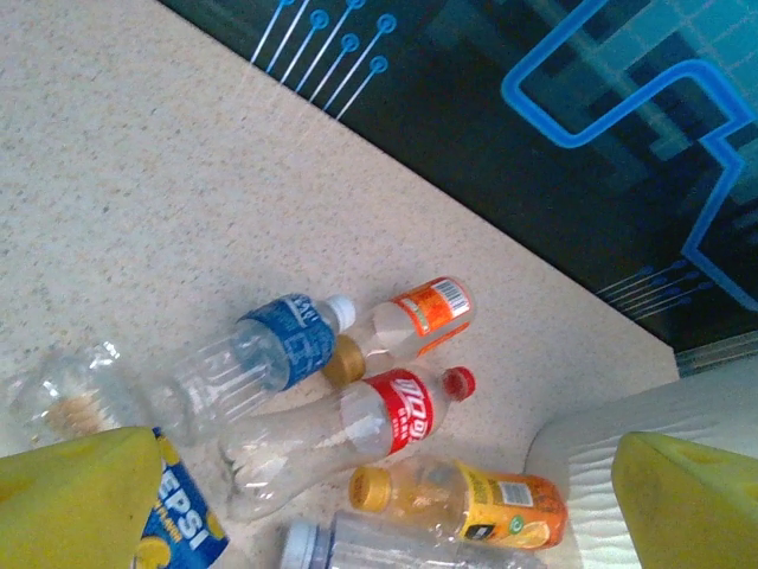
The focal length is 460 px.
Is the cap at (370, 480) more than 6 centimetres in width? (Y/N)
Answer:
N
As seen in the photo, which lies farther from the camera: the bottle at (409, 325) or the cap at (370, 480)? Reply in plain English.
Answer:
The bottle is the farther one.
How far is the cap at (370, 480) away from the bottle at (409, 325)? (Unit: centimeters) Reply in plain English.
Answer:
12.9 centimetres or so.
